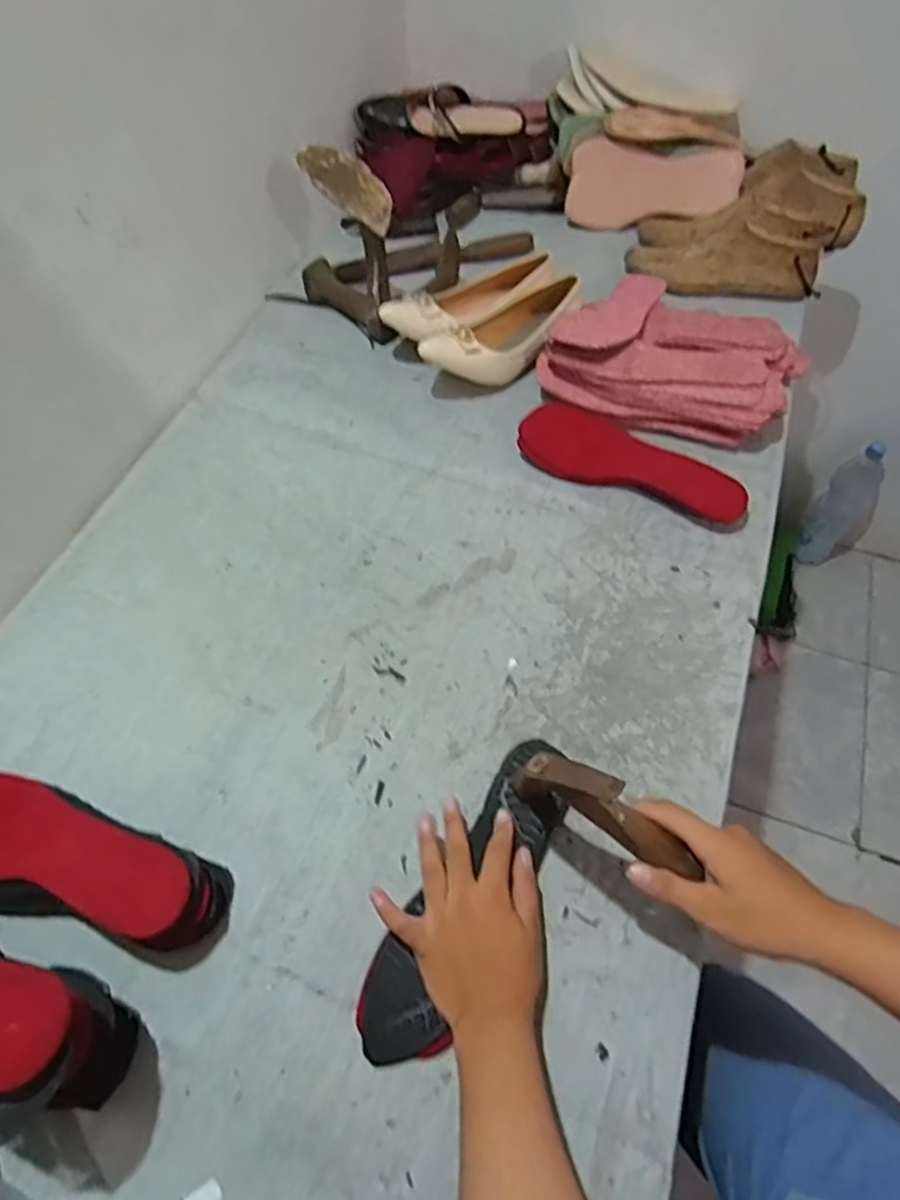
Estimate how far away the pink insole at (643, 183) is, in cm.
100.6
